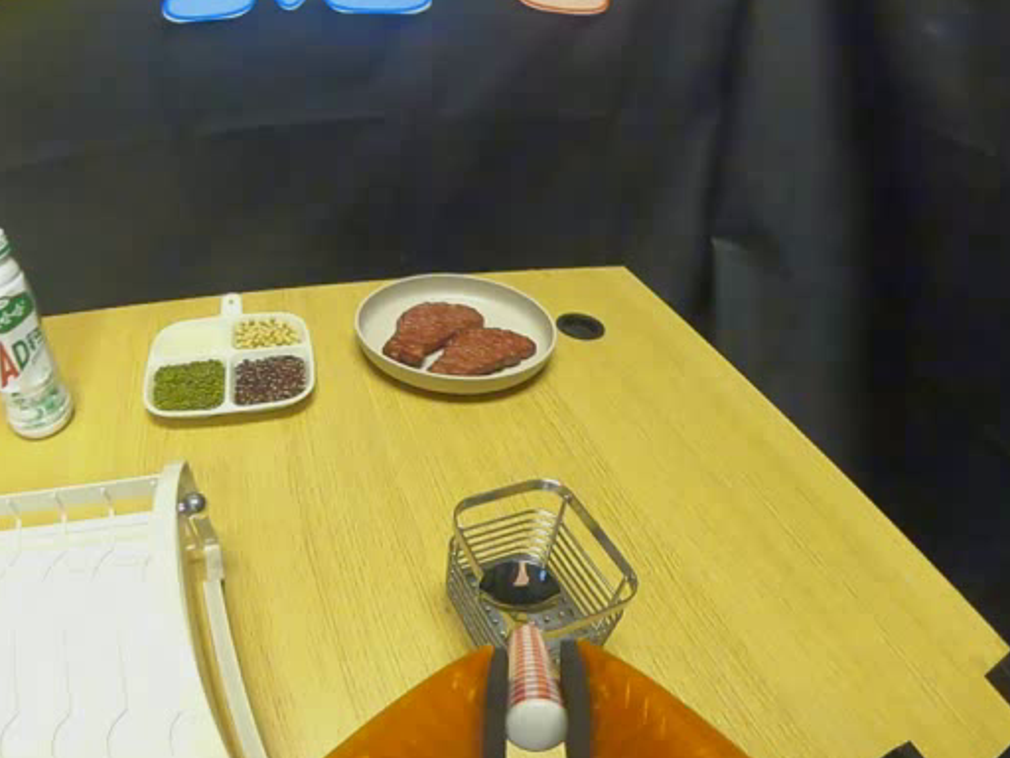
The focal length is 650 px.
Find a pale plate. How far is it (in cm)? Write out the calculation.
Location: (496, 301)
Opposite edges: (358, 334), (555, 334)
Span in pixels = 555 - 358 = 197 px
Real span ≈ 20.3 cm
Distance from the camera = focal length * real span / span in pixels = 650 * 20.3 / 197 = 67.0 cm
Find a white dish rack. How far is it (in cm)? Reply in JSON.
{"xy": [58, 719], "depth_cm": 24.4}
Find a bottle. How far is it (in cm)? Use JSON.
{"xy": [14, 344], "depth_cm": 36.1}
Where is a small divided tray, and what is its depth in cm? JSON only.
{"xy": [198, 340], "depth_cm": 56.4}
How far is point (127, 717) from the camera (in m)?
0.263
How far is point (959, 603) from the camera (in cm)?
42.0
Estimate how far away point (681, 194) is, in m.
1.026
